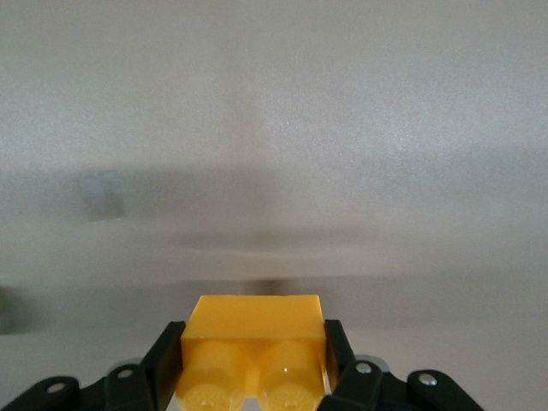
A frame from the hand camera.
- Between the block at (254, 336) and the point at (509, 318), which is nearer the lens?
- the block at (254, 336)
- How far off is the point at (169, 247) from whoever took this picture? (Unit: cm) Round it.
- approximately 21 centimetres
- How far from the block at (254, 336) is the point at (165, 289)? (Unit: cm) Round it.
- approximately 10 centimetres
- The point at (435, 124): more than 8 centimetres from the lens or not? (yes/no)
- yes
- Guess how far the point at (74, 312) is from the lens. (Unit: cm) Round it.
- approximately 21 centimetres
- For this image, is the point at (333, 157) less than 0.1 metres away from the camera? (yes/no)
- no
